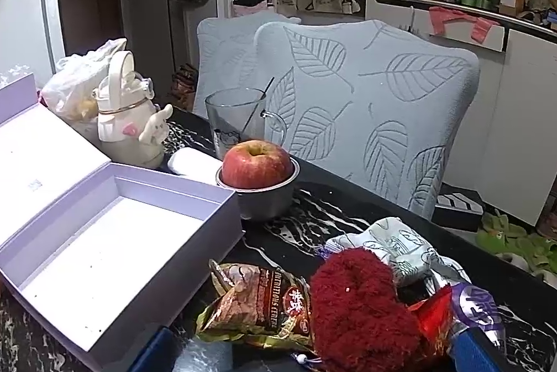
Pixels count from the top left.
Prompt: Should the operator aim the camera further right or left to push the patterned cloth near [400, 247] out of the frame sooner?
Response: left

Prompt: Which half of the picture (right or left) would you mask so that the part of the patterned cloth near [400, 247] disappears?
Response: right

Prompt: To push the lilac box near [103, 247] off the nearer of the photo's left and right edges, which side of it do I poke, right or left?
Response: right

